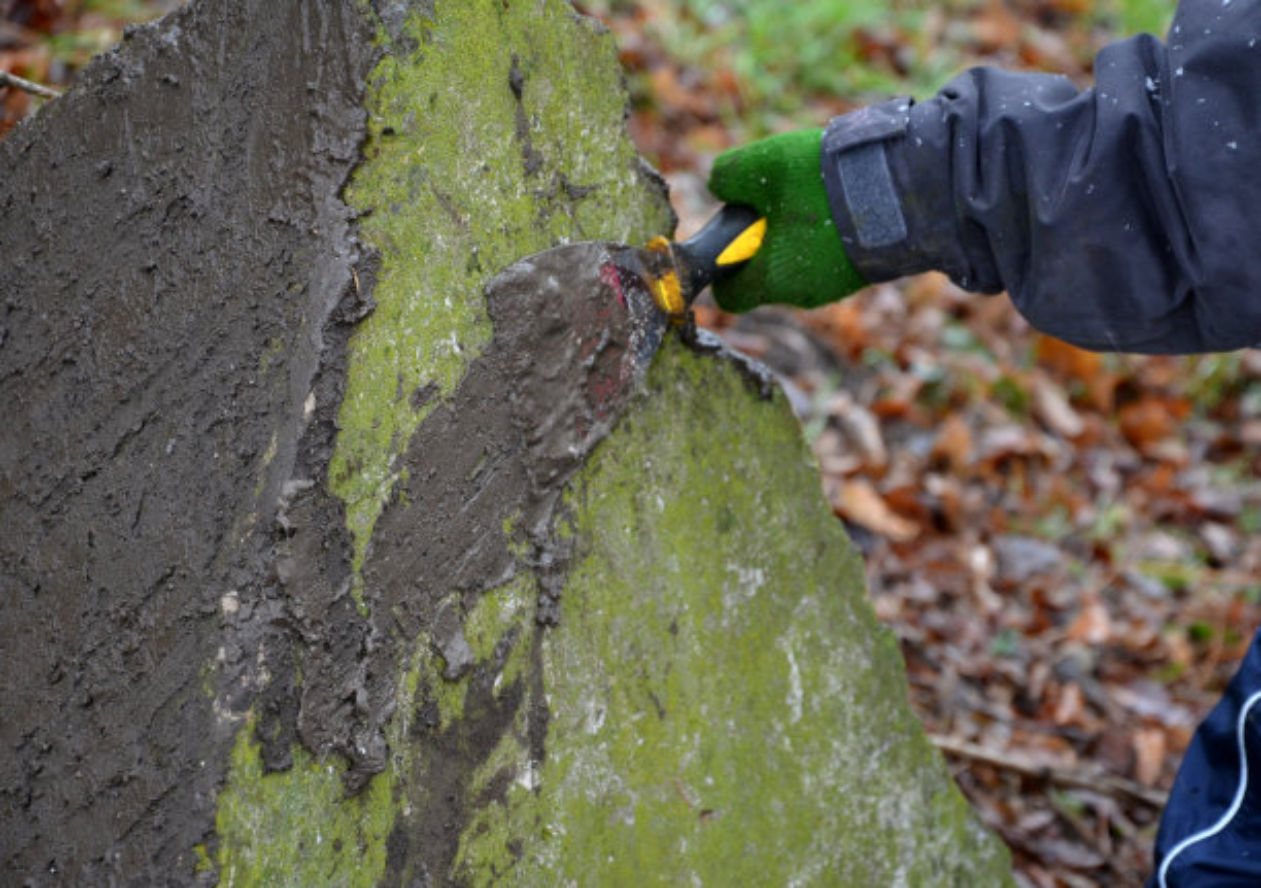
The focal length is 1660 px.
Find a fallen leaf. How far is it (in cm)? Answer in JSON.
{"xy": [872, 511], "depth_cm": 155.8}
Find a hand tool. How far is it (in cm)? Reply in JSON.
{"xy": [600, 322], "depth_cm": 95.3}
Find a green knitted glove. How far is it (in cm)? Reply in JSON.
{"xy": [790, 225], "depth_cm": 103.4}
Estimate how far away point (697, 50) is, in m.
2.00
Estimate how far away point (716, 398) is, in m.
1.04
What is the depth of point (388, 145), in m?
0.88
